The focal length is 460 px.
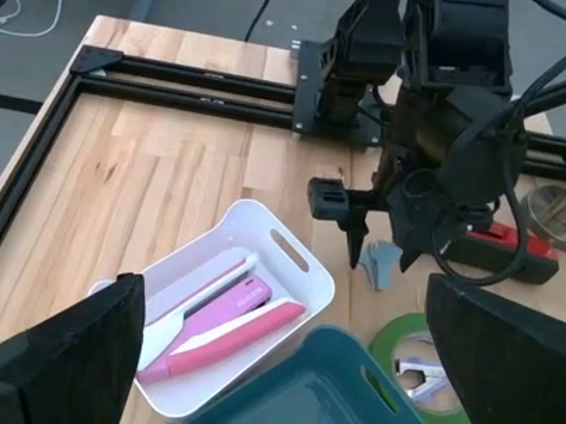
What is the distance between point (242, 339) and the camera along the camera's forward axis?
43.3 centimetres

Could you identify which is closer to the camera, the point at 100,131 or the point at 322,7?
the point at 100,131

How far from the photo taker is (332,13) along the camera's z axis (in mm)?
2470

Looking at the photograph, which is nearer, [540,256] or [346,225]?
[346,225]

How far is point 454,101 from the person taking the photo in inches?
13.81

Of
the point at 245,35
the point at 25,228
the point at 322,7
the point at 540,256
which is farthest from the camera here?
the point at 322,7

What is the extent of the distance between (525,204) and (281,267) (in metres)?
0.382

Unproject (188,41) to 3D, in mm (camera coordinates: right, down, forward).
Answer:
(-155, -278, 735)

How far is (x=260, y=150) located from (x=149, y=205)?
0.172 meters

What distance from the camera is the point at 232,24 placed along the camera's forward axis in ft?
7.428

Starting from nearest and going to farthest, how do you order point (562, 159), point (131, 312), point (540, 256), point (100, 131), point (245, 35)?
point (131, 312) < point (540, 256) < point (100, 131) < point (562, 159) < point (245, 35)

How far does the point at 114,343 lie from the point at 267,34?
235.1 cm

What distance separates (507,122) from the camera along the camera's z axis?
327mm

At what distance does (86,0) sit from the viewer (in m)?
2.192

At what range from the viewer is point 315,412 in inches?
16.91

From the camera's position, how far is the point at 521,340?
0.078 m

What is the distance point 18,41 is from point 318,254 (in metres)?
2.014

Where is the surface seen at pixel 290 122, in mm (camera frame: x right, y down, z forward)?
(8, -126, 650)

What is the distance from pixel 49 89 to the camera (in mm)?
1791

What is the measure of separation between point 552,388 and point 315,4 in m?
2.688

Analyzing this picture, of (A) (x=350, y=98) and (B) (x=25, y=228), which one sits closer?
(B) (x=25, y=228)

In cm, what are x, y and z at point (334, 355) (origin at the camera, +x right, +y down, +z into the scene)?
(4.7, 13.2, 41.9)

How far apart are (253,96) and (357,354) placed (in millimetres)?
419
